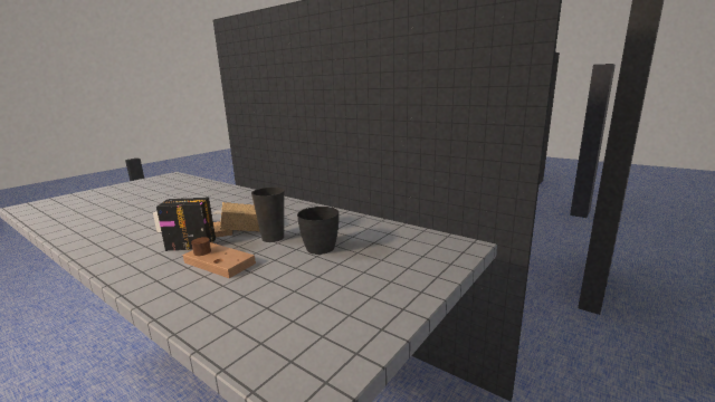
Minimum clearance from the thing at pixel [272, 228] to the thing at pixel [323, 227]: 53 mm
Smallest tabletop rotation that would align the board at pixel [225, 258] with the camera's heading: 59°
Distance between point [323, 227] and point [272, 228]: 140 mm
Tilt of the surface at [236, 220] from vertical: 0°
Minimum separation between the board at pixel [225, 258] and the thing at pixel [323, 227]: 96 mm
